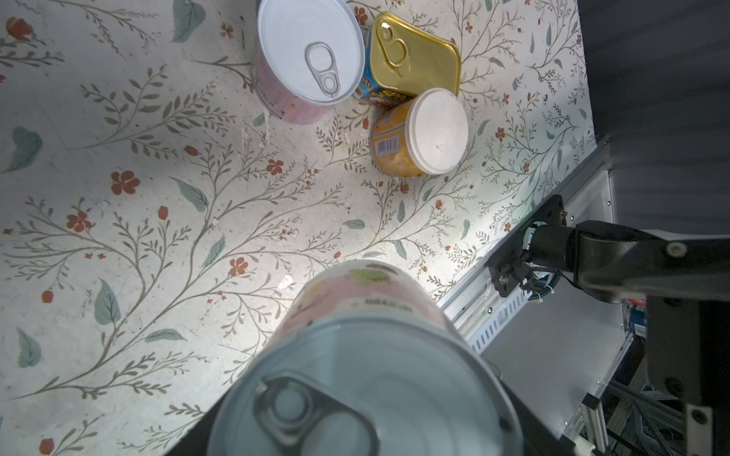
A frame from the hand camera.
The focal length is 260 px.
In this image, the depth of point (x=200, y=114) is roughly 199 millimeters.
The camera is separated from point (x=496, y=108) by 355 millimeters.
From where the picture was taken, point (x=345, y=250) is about 271 millimeters away.
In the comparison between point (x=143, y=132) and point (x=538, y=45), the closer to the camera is point (x=143, y=132).
